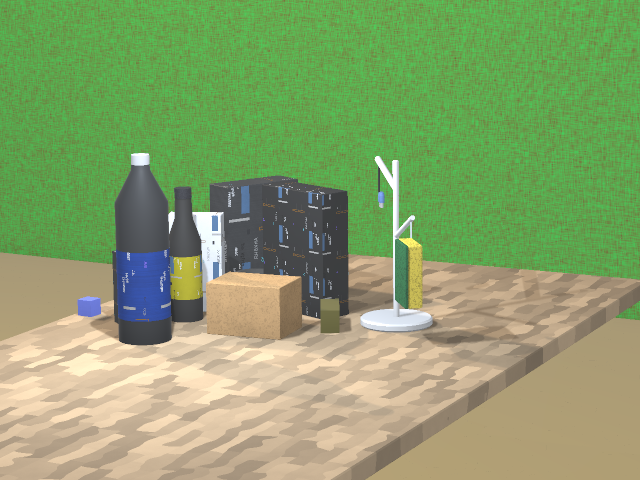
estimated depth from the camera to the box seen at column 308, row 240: 3.36 m.
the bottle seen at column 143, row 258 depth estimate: 3.17 m.
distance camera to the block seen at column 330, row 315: 3.26 m.
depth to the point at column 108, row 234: 7.34 m.
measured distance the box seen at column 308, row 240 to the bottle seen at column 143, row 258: 0.33 m.
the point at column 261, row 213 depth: 3.58 m.
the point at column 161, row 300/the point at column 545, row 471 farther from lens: The point at column 545, row 471.
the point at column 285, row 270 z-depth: 3.42 m.
